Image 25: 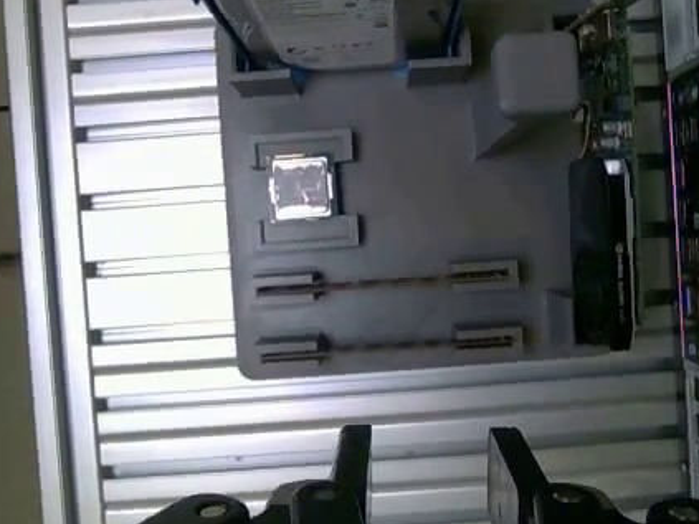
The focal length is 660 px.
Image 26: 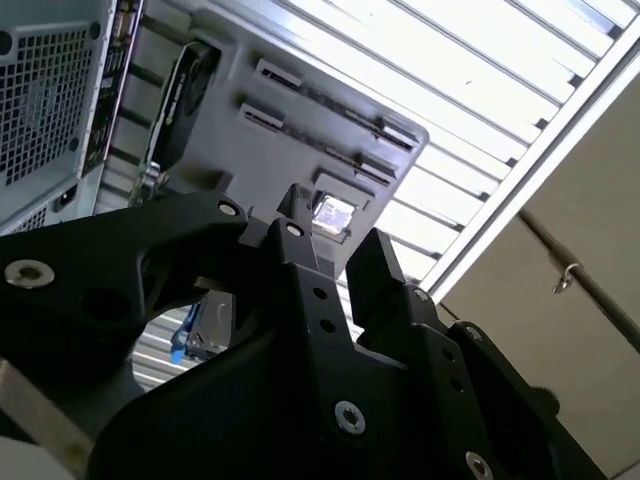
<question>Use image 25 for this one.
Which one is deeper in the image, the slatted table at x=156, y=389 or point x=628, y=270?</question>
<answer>slatted table at x=156, y=389</answer>
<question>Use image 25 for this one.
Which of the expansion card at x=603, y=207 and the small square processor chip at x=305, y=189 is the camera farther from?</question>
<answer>small square processor chip</answer>
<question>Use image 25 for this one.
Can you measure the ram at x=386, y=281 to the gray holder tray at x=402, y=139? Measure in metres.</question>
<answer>0.080</answer>
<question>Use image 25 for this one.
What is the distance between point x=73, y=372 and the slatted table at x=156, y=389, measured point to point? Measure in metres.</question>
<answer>0.050</answer>
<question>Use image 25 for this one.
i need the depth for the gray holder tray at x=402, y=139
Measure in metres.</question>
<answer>0.364</answer>
